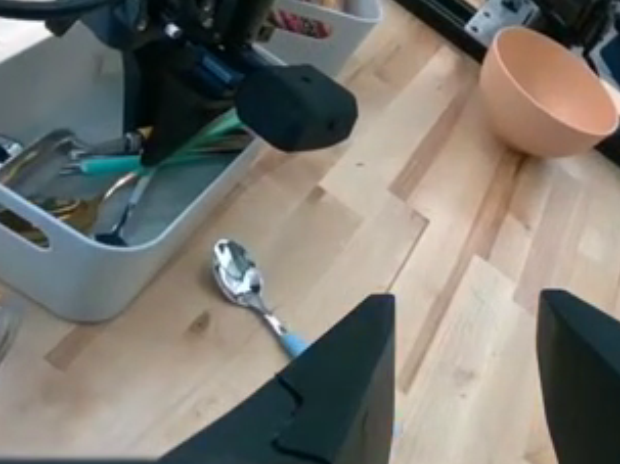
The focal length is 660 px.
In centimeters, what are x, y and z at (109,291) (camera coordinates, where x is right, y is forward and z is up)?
(-9.6, 34.4, -2.9)

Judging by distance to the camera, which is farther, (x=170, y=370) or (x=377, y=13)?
(x=377, y=13)

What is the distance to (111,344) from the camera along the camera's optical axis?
36.9 centimetres

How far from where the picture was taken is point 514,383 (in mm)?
457

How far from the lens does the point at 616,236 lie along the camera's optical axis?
24.56 inches

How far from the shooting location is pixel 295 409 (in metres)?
0.069

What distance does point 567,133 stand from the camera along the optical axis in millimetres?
576

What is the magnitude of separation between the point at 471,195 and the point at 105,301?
33.4 cm

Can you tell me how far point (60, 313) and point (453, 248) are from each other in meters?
0.287

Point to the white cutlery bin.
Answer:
(58, 246)

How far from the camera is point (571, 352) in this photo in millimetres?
84

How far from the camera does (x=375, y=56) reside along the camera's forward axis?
0.645 metres

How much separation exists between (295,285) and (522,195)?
0.272m

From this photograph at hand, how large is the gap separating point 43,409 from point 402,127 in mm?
374

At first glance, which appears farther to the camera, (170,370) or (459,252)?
(459,252)

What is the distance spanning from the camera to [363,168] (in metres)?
0.535

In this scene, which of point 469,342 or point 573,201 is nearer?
point 469,342

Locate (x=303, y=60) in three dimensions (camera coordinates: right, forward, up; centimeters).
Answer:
(-0.4, 54.3, 14.1)
